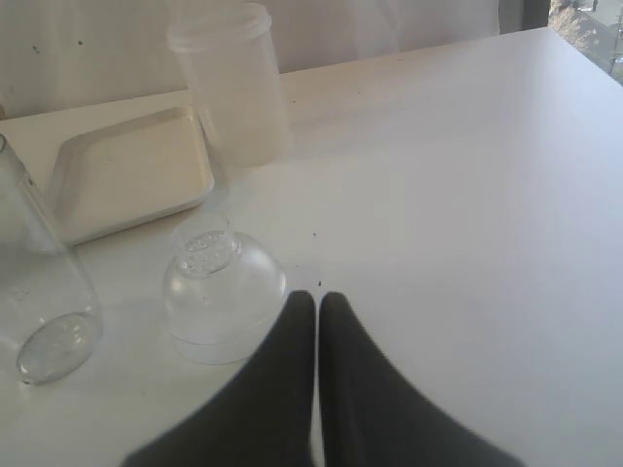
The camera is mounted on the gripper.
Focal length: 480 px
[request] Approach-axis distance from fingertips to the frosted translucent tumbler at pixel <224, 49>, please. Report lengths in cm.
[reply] 35.6 centimetres
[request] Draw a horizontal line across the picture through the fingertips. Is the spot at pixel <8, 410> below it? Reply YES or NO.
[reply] YES
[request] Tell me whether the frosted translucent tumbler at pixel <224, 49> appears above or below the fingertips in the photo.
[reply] above
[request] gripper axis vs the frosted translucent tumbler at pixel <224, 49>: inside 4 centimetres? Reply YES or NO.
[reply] NO
